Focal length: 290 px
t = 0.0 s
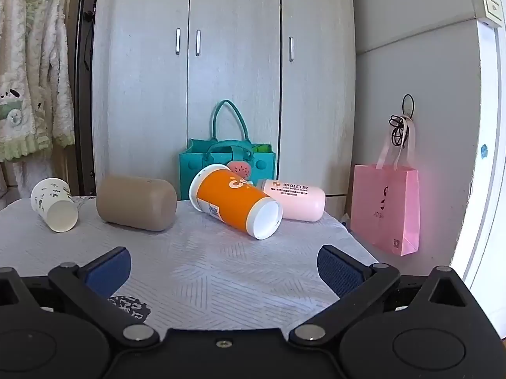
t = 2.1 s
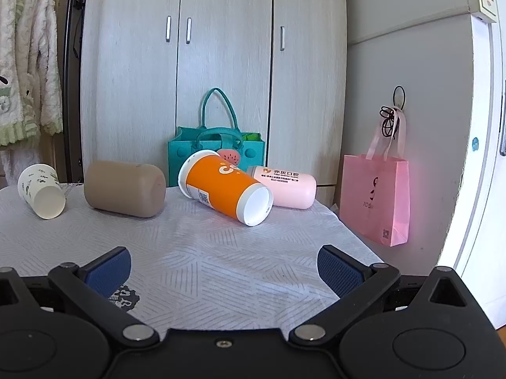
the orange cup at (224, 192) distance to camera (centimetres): 39.6
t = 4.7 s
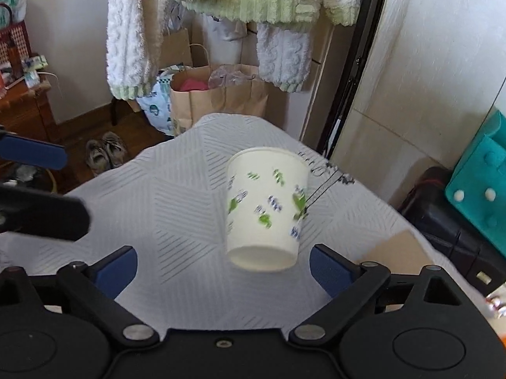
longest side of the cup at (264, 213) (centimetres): 9.8
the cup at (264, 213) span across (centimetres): 6.0
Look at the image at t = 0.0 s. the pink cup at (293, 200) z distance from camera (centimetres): 44.7
